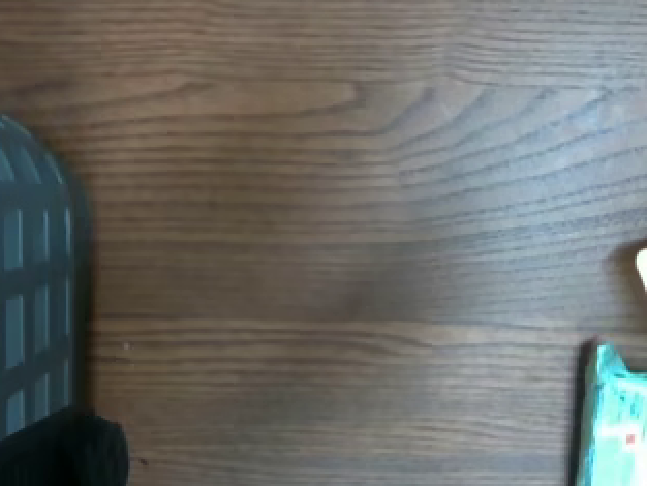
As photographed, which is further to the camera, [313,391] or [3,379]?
[313,391]

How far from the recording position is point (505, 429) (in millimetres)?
346

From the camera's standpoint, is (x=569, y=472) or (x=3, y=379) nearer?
(x=3, y=379)

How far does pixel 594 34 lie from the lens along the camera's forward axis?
12.78 inches

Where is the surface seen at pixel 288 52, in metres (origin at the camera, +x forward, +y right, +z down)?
(0.347, -0.017, -0.097)

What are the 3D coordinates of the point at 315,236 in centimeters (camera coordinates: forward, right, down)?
(35.2, -0.3, -0.3)

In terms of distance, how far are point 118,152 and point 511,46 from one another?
0.683 ft

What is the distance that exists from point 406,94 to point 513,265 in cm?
10.5

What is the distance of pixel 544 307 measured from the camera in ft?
1.110

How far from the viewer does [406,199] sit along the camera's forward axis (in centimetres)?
34.4

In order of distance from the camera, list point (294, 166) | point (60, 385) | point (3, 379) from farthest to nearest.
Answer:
point (294, 166), point (60, 385), point (3, 379)

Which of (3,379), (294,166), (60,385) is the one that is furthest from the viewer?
(294,166)

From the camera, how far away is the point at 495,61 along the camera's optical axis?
1.092 feet

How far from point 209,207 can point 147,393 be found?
102 millimetres

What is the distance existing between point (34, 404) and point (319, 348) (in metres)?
0.129

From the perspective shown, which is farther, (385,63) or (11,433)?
(385,63)

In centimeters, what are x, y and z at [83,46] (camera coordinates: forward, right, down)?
(36.0, -12.0, -10.0)

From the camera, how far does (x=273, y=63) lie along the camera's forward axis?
348mm

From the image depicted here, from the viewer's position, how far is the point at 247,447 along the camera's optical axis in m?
0.365

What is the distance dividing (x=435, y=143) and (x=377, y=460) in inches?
6.59

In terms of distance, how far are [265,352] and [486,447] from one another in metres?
0.126

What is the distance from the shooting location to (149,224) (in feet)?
1.190

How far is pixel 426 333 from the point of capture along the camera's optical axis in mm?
348
